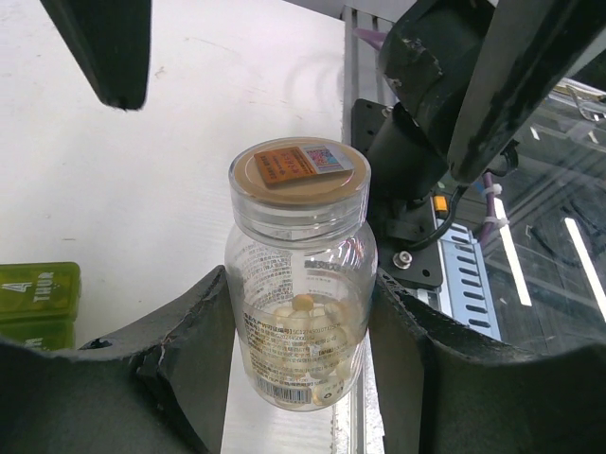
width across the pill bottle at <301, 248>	4.6 centimetres
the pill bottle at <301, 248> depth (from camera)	9.9 centimetres
